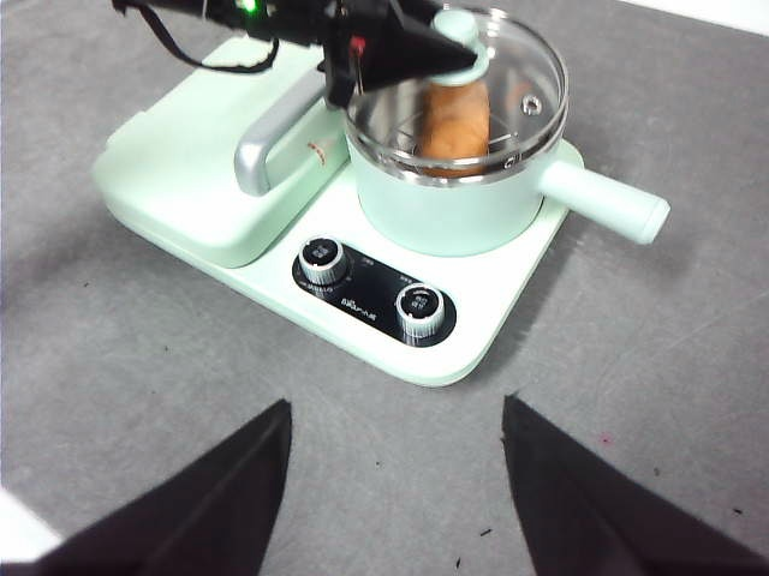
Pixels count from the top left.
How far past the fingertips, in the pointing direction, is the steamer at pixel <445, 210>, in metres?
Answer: 0.256 m
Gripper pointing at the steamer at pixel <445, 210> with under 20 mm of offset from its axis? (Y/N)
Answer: N
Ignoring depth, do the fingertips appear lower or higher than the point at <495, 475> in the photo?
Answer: higher
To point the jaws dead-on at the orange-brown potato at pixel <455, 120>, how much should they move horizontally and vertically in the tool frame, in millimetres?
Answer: 42 mm to the right, 43 mm up
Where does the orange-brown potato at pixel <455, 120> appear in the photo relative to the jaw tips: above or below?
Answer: above
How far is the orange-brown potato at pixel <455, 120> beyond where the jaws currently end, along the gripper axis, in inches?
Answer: 11.2 in
